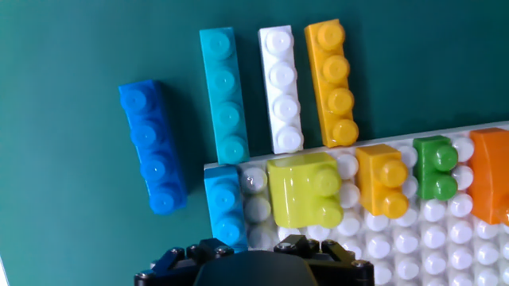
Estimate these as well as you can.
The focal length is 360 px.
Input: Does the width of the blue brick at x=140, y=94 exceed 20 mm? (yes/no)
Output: yes
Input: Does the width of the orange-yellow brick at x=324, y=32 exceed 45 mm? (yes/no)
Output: no
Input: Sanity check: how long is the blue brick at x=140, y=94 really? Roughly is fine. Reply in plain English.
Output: I'd say 119 mm.
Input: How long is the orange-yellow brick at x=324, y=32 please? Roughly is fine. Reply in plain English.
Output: It comes to about 121 mm.
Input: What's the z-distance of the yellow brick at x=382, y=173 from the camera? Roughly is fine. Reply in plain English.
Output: Estimated at 332 mm.
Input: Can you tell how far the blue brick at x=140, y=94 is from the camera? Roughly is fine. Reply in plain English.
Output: It's about 308 mm away.
